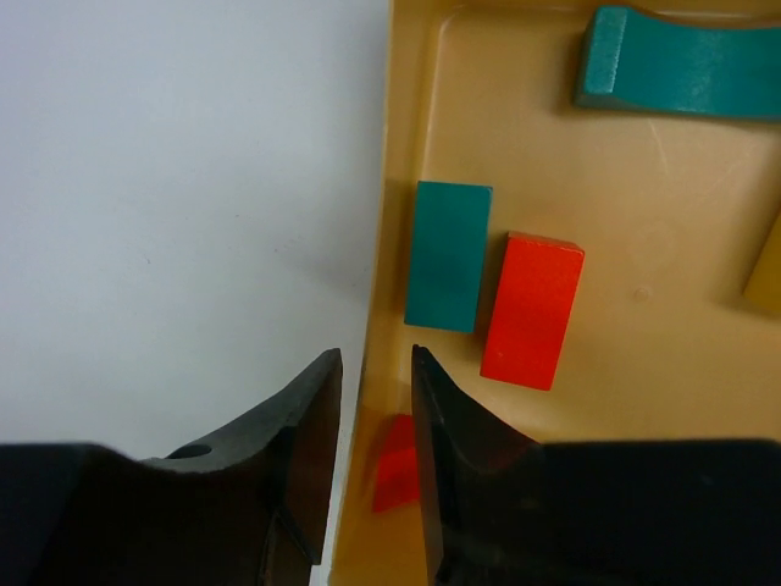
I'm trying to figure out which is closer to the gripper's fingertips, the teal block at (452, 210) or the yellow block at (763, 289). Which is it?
the teal block
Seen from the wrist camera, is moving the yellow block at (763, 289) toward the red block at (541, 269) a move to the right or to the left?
left
